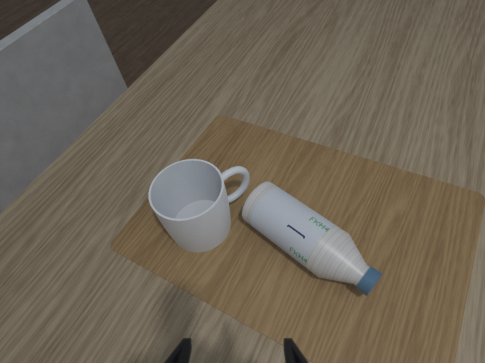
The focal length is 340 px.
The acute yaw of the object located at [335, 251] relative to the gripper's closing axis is 44 degrees.
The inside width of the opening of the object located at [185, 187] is 0.09 metres.
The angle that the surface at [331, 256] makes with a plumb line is 52 degrees.
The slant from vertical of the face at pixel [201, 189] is 4 degrees.
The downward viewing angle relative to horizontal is 52 degrees.
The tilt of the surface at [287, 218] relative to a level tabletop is 18 degrees.
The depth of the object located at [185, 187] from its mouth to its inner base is 0.08 metres.
